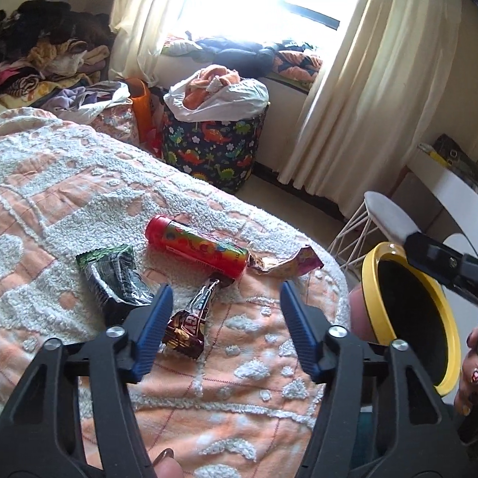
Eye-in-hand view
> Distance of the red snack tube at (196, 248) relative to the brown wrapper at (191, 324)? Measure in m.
about 0.065 metres
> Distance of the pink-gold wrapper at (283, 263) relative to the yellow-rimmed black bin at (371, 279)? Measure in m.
about 0.119 metres
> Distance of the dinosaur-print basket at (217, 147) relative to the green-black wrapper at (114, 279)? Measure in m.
about 0.952 metres
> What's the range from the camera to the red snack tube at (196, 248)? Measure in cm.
about 19.0 centimetres
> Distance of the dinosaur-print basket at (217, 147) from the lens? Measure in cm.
about 99.6 centimetres
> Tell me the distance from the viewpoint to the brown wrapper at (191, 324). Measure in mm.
about 150 millimetres
